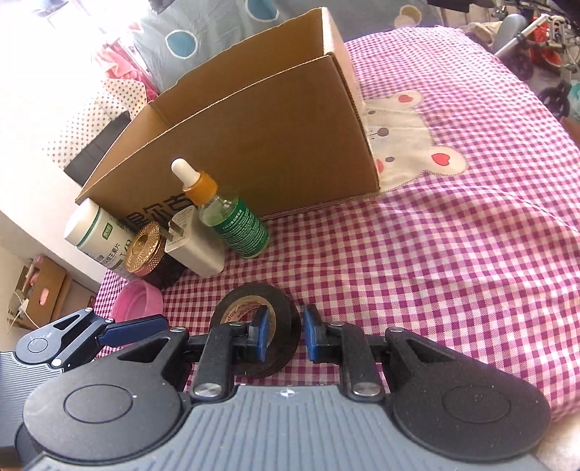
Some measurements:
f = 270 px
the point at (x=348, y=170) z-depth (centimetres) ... 18.1
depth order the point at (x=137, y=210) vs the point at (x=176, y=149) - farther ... point at (x=137, y=210)
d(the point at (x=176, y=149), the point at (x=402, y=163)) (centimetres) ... 17.2
